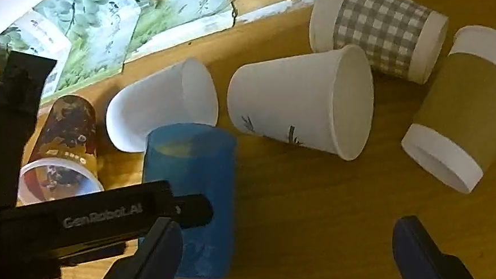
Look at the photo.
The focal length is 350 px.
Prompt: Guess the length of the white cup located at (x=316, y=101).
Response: Approximately 9.7cm.

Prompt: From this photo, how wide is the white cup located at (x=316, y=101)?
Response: Approximately 5.7cm.

